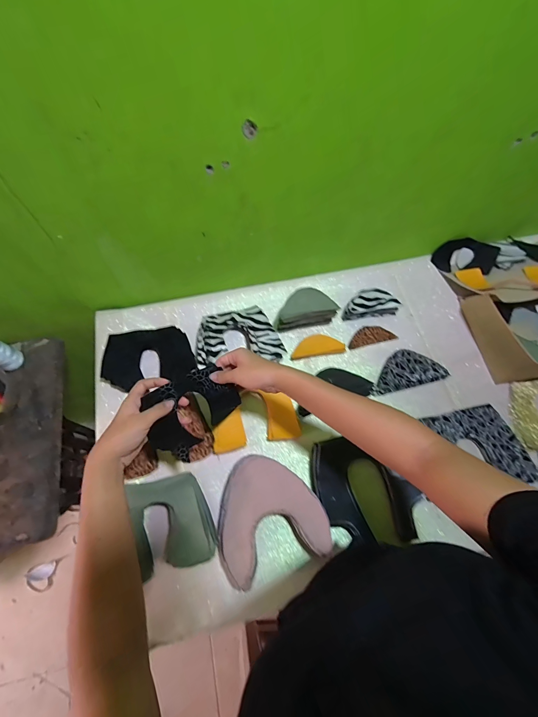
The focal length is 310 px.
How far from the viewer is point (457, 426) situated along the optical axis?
0.579 m

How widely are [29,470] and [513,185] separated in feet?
3.885

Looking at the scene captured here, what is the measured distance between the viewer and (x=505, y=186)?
0.751 m

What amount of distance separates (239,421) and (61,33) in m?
0.547

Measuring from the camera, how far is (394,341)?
2.219ft

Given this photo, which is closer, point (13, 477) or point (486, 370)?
point (13, 477)

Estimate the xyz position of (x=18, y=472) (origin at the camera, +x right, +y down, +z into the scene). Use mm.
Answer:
(-454, 206, 569)

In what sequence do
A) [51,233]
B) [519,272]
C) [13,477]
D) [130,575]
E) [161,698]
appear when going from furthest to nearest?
[519,272] → [13,477] → [51,233] → [161,698] → [130,575]

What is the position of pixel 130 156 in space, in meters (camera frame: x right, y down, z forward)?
(-0.187, -0.273, 0.424)

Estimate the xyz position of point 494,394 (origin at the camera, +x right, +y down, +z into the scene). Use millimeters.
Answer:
(456, 74, 637)

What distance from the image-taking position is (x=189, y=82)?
15.03 inches

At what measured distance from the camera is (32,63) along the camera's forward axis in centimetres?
32.7

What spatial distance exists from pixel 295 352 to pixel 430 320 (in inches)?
12.42

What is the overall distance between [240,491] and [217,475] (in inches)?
2.70

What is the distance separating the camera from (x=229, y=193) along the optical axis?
0.498 metres

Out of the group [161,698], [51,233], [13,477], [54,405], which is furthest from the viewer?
[54,405]

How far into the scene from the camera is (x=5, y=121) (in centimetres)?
35.9

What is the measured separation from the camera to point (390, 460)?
0.383 meters

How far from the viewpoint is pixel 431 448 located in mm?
358

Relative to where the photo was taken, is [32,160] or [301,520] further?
[301,520]

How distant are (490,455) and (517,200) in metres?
0.609

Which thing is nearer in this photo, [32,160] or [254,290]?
[32,160]

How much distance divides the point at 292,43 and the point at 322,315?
40.5 centimetres
